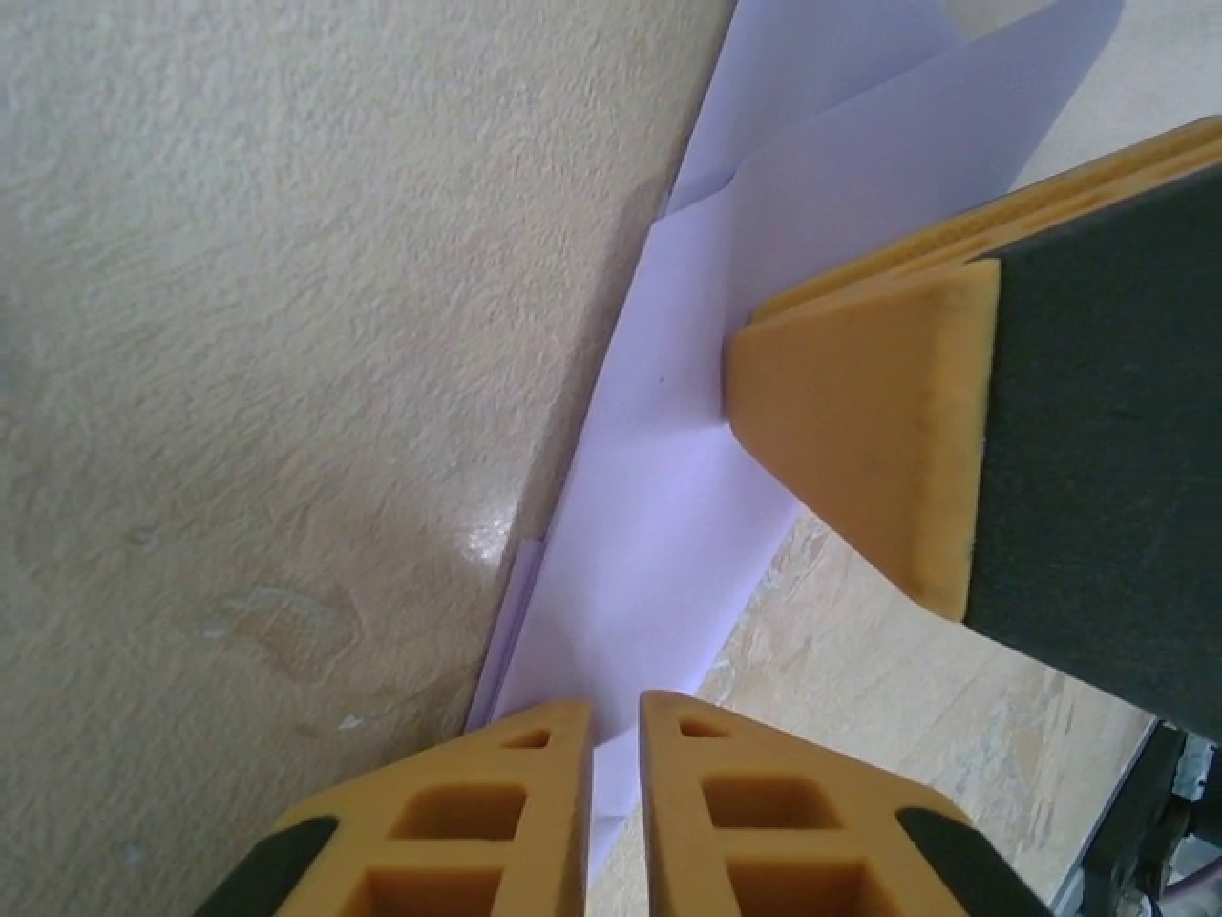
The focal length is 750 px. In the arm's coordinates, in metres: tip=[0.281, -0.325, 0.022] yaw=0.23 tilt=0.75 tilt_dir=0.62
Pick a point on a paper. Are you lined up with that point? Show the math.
Paper: at (905, 128)
Spot straight below the gripper: (581, 707)
Gap right in the image ≈ 0.061 m
Gap up in the image ≈ 0.079 m
Image right, in the arm's axes = (cos(yaw), sin(yaw)) = (cos(0.23), sin(0.23)) = (0.974, 0.228)
Image up, in the arm's axes = (-sin(yaw), cos(yaw)) = (-0.228, 0.974)
Move = gap right · image right + gap up · image up = 0.061 · (0.974, 0.228) + 0.079 · (-0.228, 0.974) = (0.041, 0.091) m
Goal = tip + move = (0.281, -0.325) + (0.041, 0.091) = (0.322, -0.234) m
Distance to move = √(0.041² + 0.091²) = 0.100 m
Lined up (within 0.02 m)? 0.100 ≥ 0.02, so no
